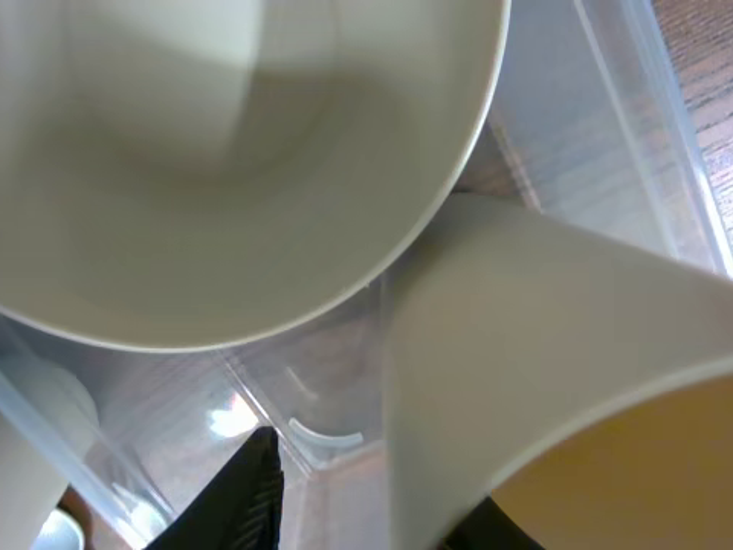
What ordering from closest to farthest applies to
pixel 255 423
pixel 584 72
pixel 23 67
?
pixel 23 67, pixel 584 72, pixel 255 423

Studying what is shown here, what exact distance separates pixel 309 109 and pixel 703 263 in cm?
19.3

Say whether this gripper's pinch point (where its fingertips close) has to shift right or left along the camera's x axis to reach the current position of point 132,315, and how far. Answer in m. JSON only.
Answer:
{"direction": "left", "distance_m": 0.061}

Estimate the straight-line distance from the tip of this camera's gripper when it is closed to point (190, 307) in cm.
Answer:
7.0

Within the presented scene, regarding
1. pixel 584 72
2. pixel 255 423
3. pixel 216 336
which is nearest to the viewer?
pixel 216 336

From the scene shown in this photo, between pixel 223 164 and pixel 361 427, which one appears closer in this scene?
pixel 223 164

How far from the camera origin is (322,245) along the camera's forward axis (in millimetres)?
147

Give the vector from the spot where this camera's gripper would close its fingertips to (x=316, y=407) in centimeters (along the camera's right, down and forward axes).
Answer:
(-2.1, 3.3, 15.7)

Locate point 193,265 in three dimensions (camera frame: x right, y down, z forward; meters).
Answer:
(-0.056, -0.003, 0.157)

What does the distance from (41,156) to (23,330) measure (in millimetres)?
118

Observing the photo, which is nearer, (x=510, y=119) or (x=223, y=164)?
(x=223, y=164)

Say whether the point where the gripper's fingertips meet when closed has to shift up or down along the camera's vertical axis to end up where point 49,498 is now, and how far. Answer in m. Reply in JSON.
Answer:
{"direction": "down", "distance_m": 0.066}

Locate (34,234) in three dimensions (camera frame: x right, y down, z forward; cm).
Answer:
(-9.7, -1.2, 14.0)

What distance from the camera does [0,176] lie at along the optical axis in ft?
0.47

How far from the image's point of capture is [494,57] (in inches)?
4.53

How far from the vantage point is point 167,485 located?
0.27 metres

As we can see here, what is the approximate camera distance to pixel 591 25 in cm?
19.8

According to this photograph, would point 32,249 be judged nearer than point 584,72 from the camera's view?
Yes

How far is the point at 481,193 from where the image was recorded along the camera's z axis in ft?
0.71

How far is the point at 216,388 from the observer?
24.6cm

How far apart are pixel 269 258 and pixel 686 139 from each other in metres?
0.18

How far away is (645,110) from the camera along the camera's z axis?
8.26 inches

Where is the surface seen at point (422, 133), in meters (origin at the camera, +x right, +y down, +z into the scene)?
(0.015, -0.039, 0.137)

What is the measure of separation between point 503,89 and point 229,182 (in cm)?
11.7

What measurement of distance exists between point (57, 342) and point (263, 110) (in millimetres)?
158

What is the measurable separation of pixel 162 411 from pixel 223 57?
175 millimetres

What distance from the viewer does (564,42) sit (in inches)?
7.87
